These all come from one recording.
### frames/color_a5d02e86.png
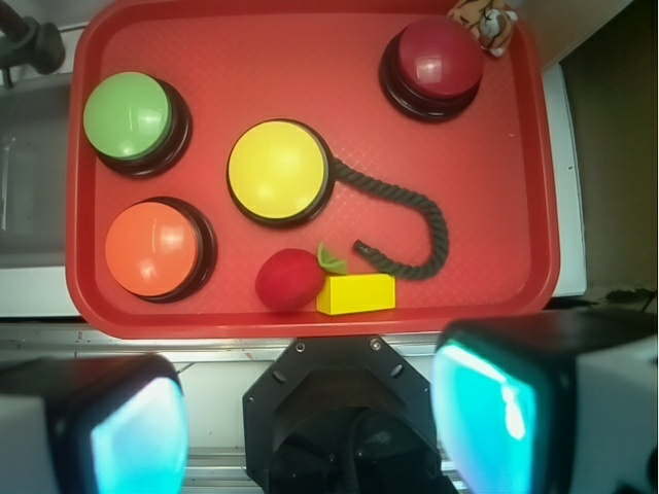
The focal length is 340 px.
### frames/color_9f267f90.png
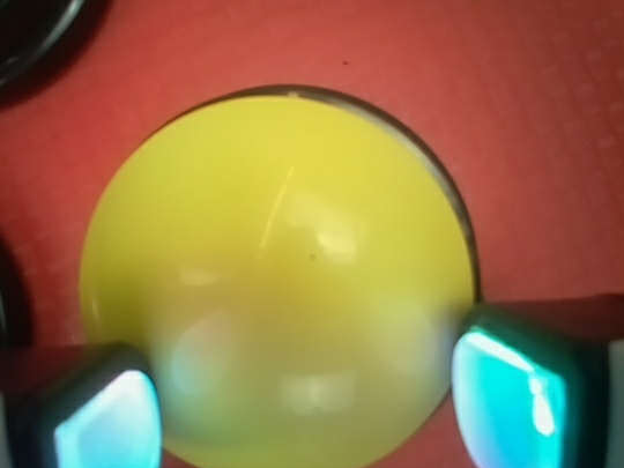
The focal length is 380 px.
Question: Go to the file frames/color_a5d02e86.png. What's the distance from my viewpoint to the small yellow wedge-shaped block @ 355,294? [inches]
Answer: 10.6 inches

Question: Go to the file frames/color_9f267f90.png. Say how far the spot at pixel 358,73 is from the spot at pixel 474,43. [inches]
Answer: 1.3 inches

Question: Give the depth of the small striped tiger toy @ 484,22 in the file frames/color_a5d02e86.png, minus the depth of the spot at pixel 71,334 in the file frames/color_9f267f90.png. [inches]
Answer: 7.0 inches

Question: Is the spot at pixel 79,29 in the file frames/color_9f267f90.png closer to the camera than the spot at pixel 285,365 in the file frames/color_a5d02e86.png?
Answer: Yes

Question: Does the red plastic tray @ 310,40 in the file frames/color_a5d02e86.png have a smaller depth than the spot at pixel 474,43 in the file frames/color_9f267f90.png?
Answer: No

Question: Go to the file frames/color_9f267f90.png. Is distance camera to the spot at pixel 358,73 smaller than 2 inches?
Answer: No

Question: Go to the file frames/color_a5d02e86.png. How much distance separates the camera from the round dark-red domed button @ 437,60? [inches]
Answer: 10.2 inches

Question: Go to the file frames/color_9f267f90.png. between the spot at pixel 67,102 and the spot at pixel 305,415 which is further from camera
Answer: The spot at pixel 67,102

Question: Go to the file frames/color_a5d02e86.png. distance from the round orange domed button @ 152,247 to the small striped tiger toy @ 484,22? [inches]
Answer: 13.0 inches

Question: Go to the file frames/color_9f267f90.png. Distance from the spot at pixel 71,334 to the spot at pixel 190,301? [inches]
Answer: 2.1 inches

